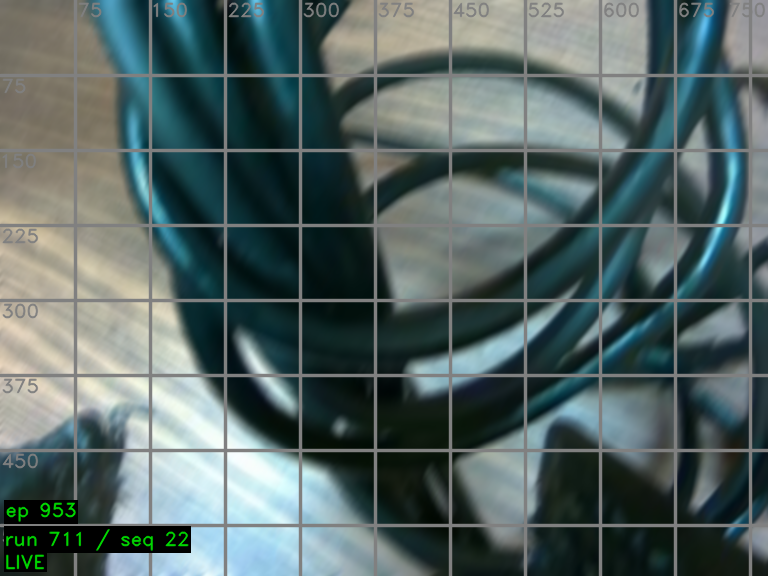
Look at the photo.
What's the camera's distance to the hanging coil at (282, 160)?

6.3 cm.

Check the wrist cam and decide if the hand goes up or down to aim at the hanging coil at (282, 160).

I'd say up.

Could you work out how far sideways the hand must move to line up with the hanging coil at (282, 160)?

0.5 cm to the left, more or less.

